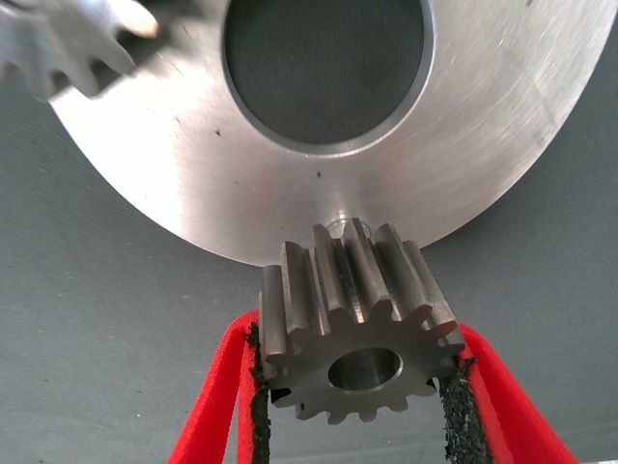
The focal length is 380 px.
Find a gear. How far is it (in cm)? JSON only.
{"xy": [359, 331], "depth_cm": 6.9}
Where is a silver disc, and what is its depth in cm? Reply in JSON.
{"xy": [170, 134], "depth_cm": 9.5}
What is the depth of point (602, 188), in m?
0.127
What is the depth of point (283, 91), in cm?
9.7
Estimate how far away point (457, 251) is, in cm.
13.8
